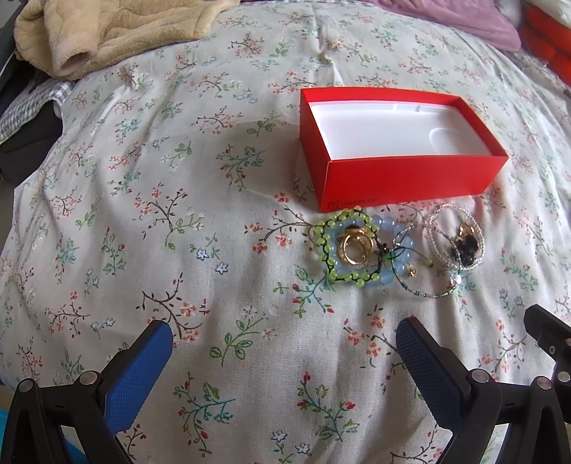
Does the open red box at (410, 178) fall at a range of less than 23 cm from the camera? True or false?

True.

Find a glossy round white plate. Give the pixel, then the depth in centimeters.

I don't see a glossy round white plate.

